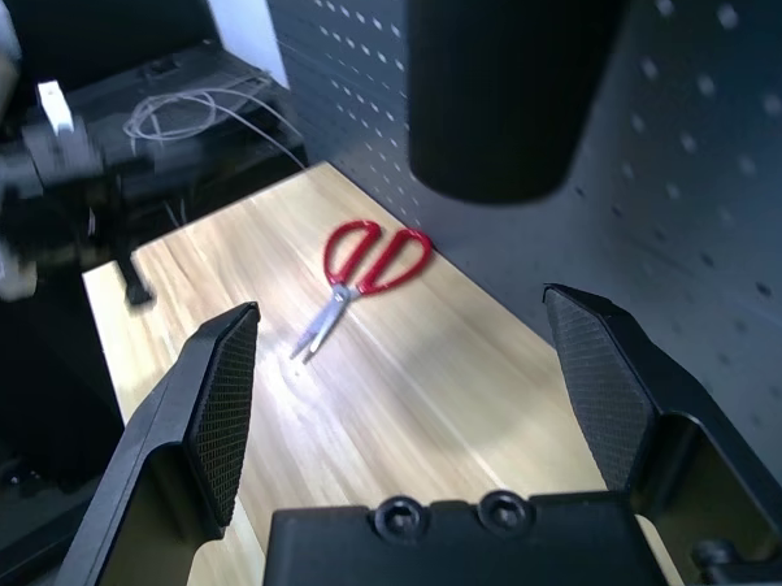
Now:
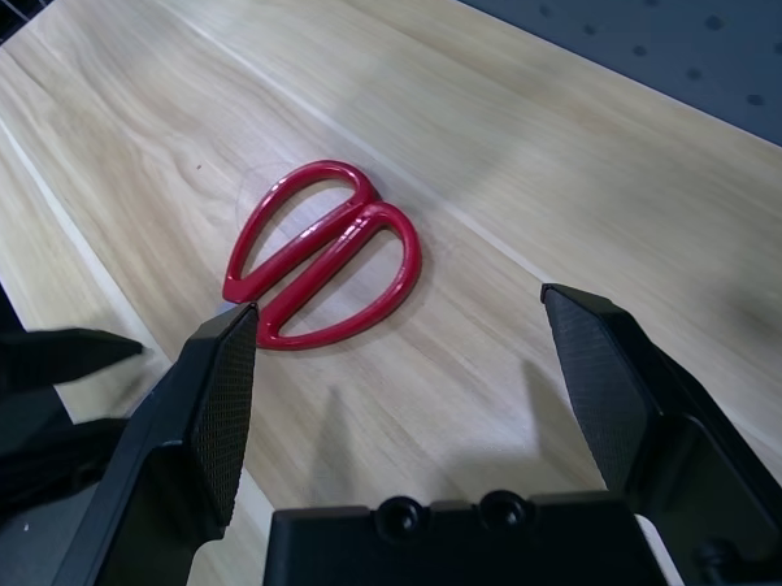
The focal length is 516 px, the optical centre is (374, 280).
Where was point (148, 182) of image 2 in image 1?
[255, 372]
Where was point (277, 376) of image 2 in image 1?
hidden
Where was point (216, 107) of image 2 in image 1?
[315, 330]
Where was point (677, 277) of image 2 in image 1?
hidden
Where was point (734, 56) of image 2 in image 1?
hidden
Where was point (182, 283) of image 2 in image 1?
[267, 458]
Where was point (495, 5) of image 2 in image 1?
[521, 313]
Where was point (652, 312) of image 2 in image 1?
hidden
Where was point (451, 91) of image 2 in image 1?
[483, 364]
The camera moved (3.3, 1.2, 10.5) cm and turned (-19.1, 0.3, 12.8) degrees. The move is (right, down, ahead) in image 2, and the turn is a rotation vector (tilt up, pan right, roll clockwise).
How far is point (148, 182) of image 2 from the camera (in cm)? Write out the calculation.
Same point in image 1: (255, 372)
Lens distortion: small
Corrected for the turn = (255, 372) rotated by (19.1, -0.3, -12.8) degrees = (257, 224)
Shift in x = 257 - 148 = 109 px
Pixels from centre = 257 - 374 = -117 px
Depth = (focal length * move right - pixels from centre * move ahead) / shift = (516 * 3.3 - (-117) * 10.5) / 109 = (1702.8 - (-1228.5)) / 109 = 2931.3 / 109 = 26.9 cm
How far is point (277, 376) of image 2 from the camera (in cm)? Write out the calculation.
Same point in image 1: hidden, so can't triangulate
Depth ~ 20.5 cm
